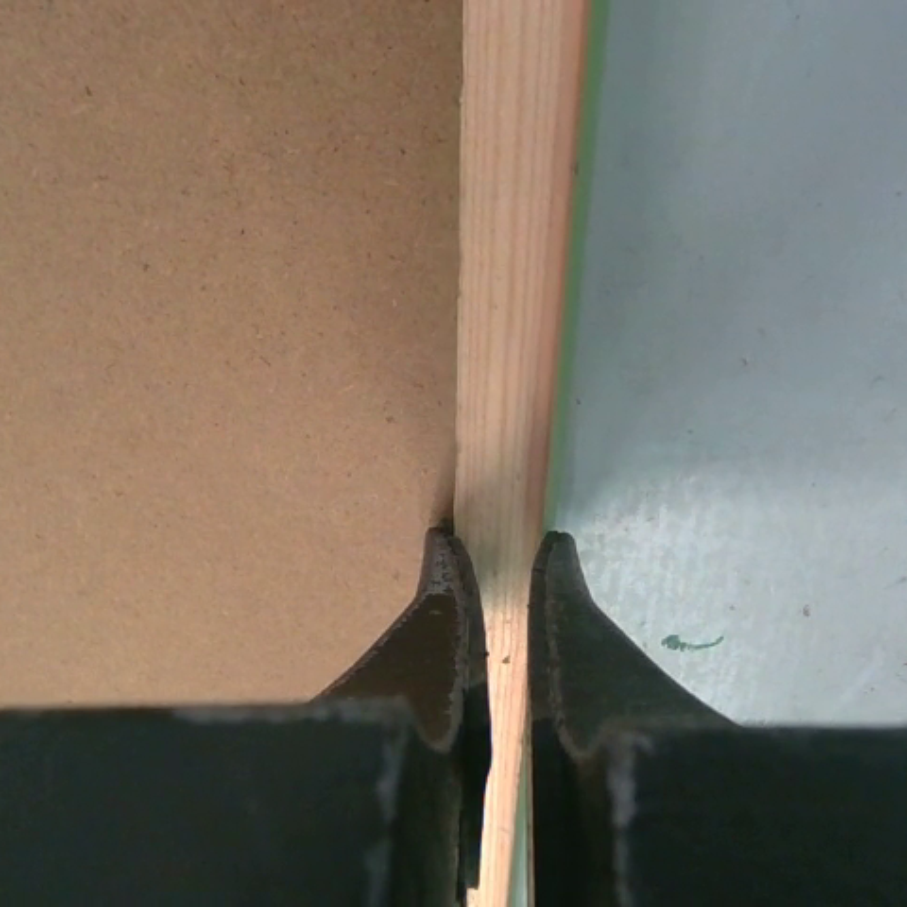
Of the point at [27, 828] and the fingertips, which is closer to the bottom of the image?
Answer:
The point at [27, 828].
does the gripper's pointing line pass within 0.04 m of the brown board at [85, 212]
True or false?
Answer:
false
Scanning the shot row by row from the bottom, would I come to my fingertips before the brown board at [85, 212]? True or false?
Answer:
True.
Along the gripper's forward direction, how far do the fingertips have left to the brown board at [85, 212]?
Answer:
About 0.044 m.
